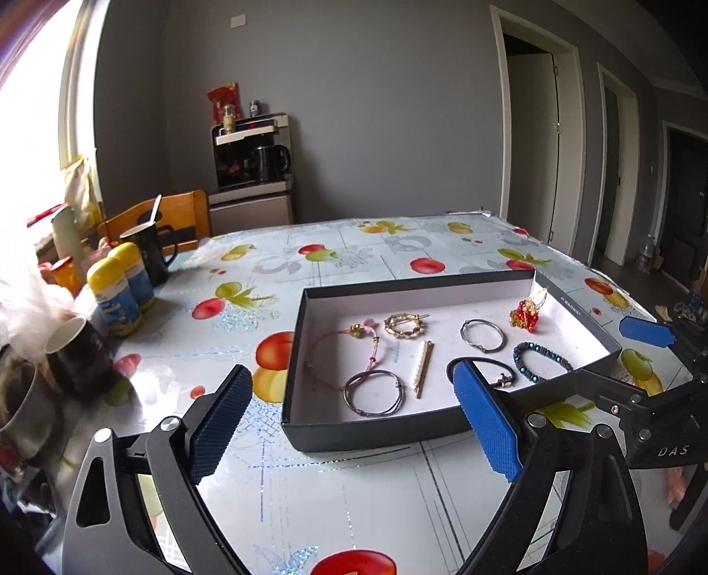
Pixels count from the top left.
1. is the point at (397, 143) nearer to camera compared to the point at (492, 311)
No.
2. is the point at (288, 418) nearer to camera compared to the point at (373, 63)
Yes.
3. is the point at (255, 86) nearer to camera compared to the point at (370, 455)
No.
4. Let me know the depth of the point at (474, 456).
15.1 centimetres.
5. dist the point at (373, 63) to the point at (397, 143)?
48.0 centimetres.
